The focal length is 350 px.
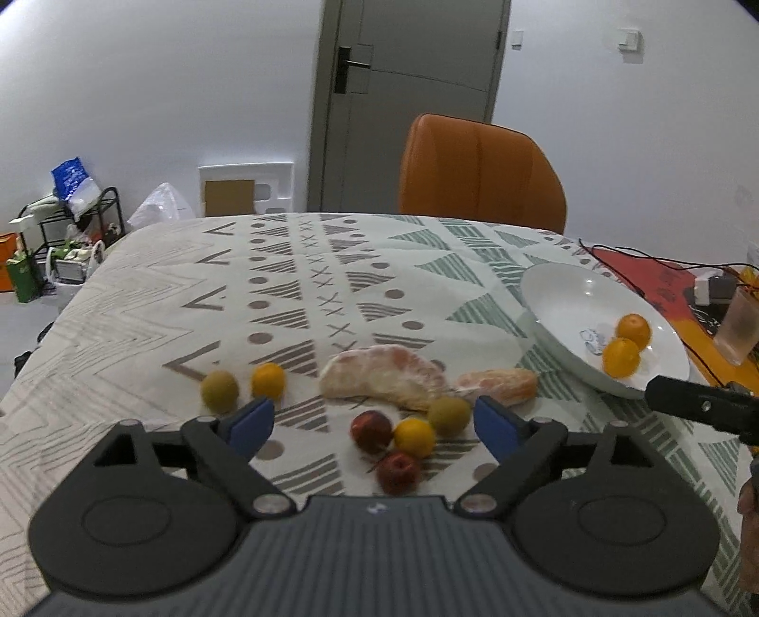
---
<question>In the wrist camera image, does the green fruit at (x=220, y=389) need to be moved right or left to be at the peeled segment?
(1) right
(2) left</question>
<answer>(1)</answer>
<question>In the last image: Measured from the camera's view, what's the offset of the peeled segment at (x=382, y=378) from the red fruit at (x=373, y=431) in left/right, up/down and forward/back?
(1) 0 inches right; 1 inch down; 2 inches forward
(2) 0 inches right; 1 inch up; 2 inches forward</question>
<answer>(2)</answer>
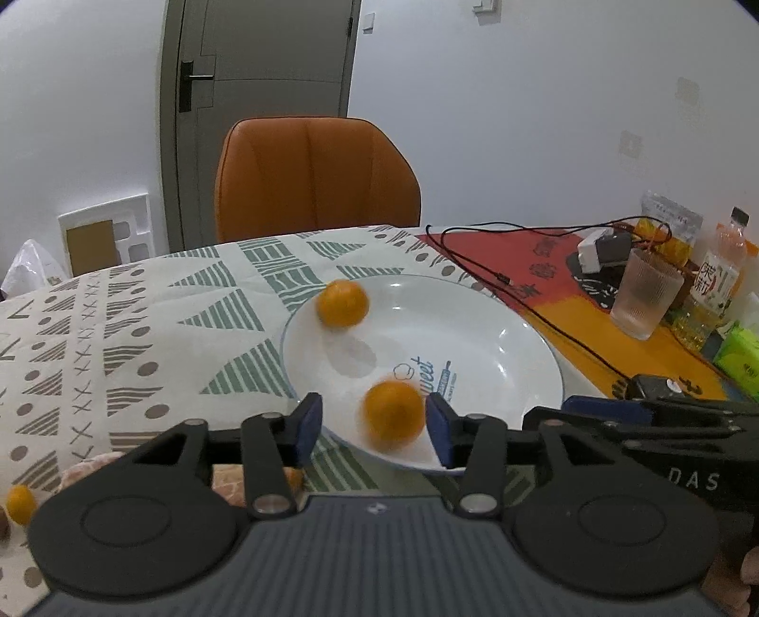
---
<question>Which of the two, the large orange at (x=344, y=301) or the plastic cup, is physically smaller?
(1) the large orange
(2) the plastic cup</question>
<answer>(1)</answer>
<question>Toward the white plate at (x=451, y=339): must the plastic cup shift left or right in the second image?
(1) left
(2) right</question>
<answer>(1)</answer>
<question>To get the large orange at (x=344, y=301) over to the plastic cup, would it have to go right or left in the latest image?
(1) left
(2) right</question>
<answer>(2)</answer>
